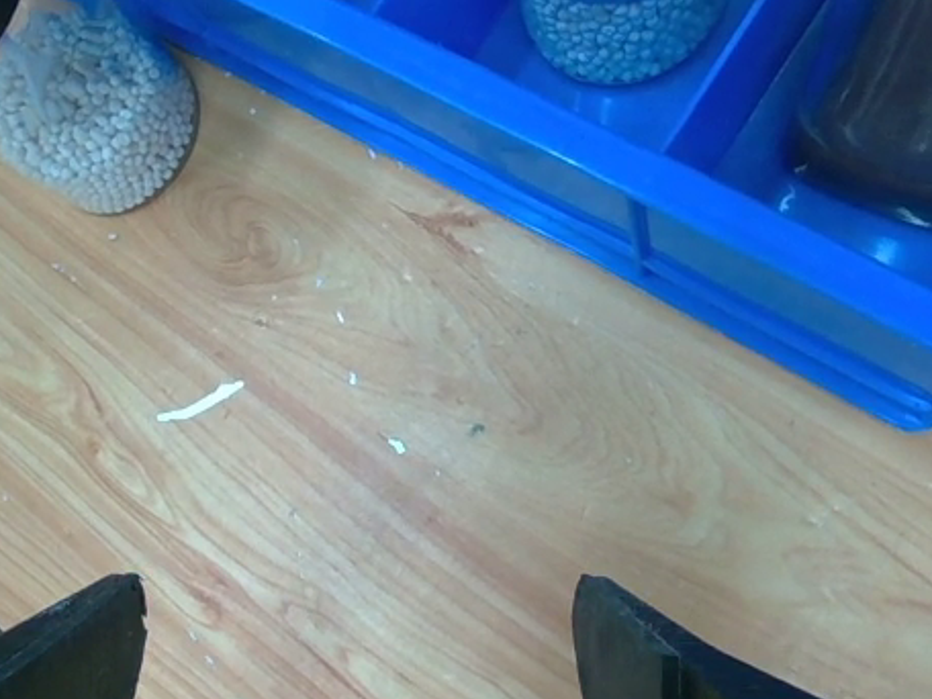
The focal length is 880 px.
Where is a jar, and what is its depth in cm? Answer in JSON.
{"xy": [612, 35], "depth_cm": 22.9}
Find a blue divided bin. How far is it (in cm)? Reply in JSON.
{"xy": [918, 315], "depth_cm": 15.6}
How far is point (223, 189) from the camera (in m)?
0.302
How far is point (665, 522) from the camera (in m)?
0.247
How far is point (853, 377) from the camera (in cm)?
22.0
